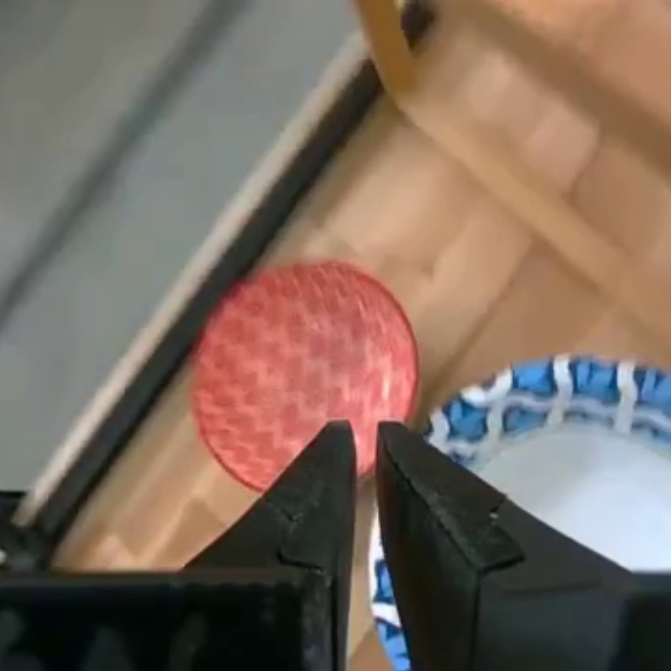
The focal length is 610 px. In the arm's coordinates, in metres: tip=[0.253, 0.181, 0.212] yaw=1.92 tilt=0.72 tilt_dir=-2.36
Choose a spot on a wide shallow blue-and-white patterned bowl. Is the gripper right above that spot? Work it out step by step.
Wide shallow blue-and-white patterned bowl: at (558, 394)
Spot straight below the gripper: (481, 497)
Gap right in the image: about 0.040 m
Gap up in the image: about 0.044 m
Image right, in the arm's axes = (cos(yaw), sin(yaw)) = (cos(1.92), sin(1.92)) = (-0.342, 0.940)
Image up, in the arm's axes = (-sin(yaw), cos(yaw)) = (-0.940, -0.342)
Move = gap right * image right + gap up * image up = 0.040 * (-0.342, 0.940) + 0.044 * (-0.940, -0.342) = (-0.055, 0.023) m
Goal = tip + move = (0.253, 0.181) + (-0.055, 0.023) = (0.198, 0.204) m
Distance to move = sqrt((-0.055)^2 + 0.023^2) = 0.060 m
Lined up (within 0.02 m)? 0.060 >= 0.02, so no
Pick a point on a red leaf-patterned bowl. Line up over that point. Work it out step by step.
Red leaf-patterned bowl: at (306, 353)
Spot straight below the gripper: (481, 497)
Gap right in the image: about -0.087 m
Gap up in the image: about 0.080 m
Image right, in the arm's axes = (cos(yaw), sin(yaw)) = (cos(1.92), sin(1.92)) = (-0.342, 0.940)
Image up, in the arm's axes = (-sin(yaw), cos(yaw)) = (-0.940, -0.342)
Move = gap right * image right + gap up * image up = -0.087 * (-0.342, 0.940) + 0.080 * (-0.940, -0.342) = (-0.045, -0.109) m
Goal = tip + move = (0.253, 0.181) + (-0.045, -0.109) = (0.208, 0.072) m
Distance to move = sqrt((-0.045)^2 + (-0.109)^2) = 0.118 m
Lined up already (within 0.02 m)? 0.118 >= 0.02, so no
